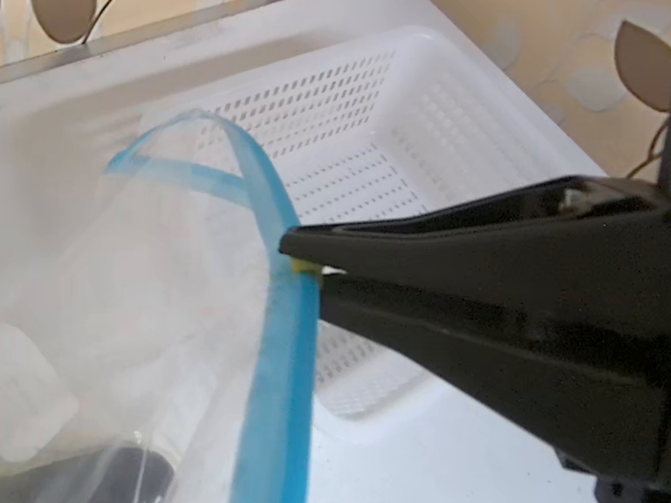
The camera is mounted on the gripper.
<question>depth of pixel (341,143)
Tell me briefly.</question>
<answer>62.7 cm from the camera.</answer>
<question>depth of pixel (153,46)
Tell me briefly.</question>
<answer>59.2 cm from the camera.</answer>
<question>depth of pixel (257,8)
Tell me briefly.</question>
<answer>72.4 cm from the camera.</answer>
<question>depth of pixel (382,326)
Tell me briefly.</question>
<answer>14.8 cm from the camera.</answer>
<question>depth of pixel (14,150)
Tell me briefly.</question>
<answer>45.5 cm from the camera.</answer>
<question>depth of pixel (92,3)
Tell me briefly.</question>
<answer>54.6 cm from the camera.</answer>
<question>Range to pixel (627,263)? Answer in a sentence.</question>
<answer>Pixel (627,263) sits about 12.9 cm away.</answer>
